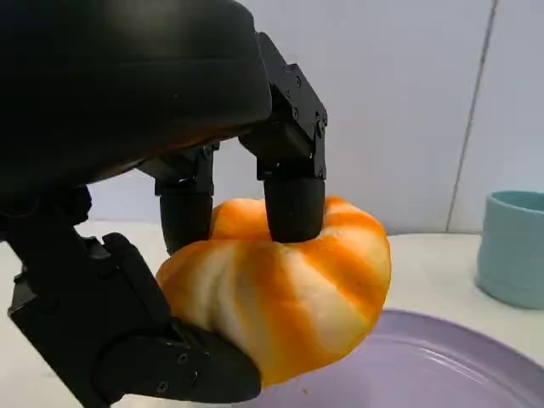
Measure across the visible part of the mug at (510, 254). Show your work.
Physical span ≈ 12.0 cm
Edge pixels: (510, 191), (510, 303)
Apparent span = 303 - 191 = 112 px
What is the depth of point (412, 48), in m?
0.420
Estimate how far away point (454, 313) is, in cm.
32.5
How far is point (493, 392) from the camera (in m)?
0.222
